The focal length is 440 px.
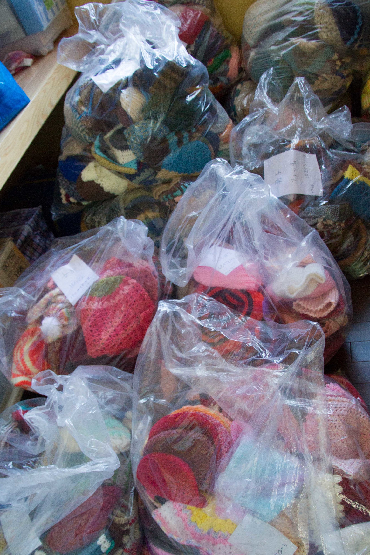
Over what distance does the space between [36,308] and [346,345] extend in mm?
768

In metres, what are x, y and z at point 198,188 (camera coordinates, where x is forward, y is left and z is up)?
(1.10, -0.03, 0.22)

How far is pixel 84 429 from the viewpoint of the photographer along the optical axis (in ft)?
2.73

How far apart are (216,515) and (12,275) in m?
0.89

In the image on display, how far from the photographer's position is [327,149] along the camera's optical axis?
115 centimetres

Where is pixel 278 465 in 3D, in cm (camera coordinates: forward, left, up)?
(76, -16, -33)

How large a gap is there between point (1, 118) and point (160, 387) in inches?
32.8

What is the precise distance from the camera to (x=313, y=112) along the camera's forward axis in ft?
3.86

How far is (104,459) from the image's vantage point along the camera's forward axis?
782 mm

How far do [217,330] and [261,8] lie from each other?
3.22 feet

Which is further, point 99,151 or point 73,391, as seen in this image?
point 99,151

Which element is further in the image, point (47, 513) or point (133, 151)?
point (133, 151)

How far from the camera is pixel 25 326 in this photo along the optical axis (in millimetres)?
1054

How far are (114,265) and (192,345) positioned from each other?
0.28 m

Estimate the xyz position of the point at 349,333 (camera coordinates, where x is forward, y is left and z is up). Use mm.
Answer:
(1136, -416, -144)

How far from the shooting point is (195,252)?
1.03 metres

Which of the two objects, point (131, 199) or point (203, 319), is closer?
point (203, 319)

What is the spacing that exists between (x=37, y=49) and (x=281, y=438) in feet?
4.61

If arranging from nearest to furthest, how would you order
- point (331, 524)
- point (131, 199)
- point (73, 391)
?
point (331, 524)
point (73, 391)
point (131, 199)

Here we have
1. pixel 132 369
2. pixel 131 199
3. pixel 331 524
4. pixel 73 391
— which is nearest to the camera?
pixel 331 524

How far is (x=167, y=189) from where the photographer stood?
4.11 feet

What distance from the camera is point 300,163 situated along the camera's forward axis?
1104 millimetres

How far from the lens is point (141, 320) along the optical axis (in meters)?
1.00
